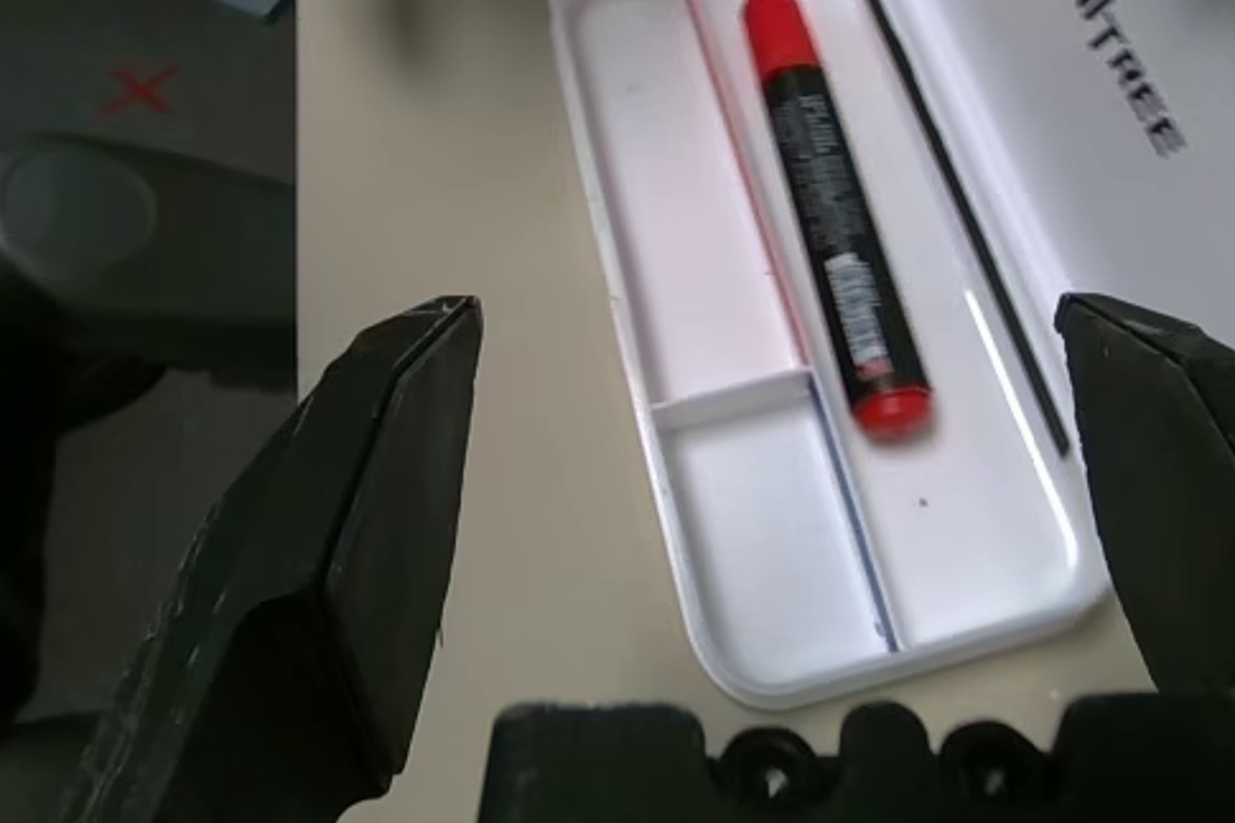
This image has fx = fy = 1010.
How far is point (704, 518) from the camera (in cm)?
21.1
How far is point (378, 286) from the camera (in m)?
0.244
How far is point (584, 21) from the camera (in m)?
0.277
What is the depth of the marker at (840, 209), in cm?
22.4
